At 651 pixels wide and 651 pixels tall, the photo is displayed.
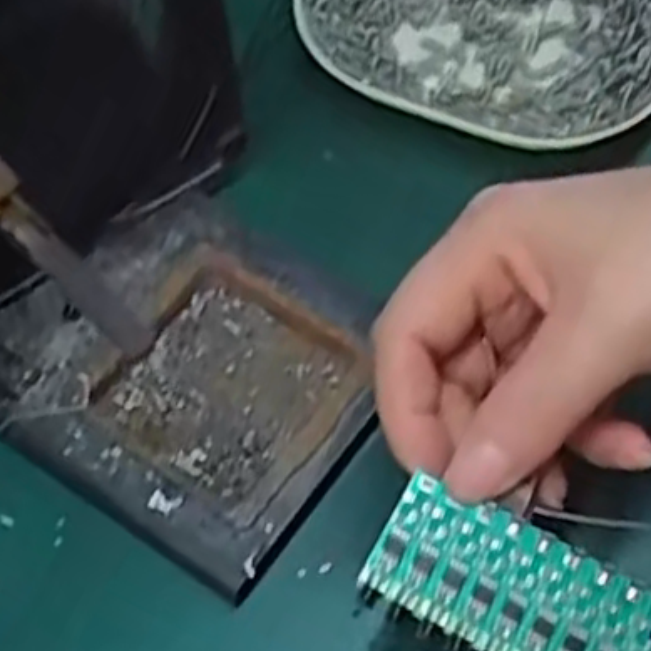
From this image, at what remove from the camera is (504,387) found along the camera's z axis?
0.835ft

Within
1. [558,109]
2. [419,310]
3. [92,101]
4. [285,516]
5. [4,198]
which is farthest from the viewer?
[558,109]

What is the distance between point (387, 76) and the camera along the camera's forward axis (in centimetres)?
39.4

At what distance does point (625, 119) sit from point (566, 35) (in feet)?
0.170

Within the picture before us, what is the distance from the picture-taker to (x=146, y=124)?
0.355 meters

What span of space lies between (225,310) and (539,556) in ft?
0.474

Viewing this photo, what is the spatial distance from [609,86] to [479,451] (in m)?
0.178

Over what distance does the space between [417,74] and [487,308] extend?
5.76 inches

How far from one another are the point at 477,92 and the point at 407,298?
149 millimetres

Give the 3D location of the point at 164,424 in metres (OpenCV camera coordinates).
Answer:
(-0.050, 0.031, 0.343)

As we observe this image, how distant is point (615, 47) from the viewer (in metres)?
0.392

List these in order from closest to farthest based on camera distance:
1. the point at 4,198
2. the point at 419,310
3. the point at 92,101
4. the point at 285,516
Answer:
the point at 4,198 → the point at 419,310 → the point at 285,516 → the point at 92,101

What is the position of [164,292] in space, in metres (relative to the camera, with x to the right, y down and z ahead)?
(-0.051, -0.011, 0.354)

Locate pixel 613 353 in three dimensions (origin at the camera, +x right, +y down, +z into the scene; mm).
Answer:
(67, 7, 251)

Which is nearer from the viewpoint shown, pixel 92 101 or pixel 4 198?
pixel 4 198

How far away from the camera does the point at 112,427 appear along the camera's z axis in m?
0.328

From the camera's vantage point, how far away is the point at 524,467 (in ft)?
0.860

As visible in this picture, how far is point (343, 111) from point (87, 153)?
88 mm

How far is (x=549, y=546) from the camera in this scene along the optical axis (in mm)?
260

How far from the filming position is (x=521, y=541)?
26.1cm

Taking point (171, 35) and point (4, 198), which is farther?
point (171, 35)

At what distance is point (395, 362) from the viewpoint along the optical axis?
0.888 ft

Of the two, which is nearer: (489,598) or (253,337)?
(489,598)
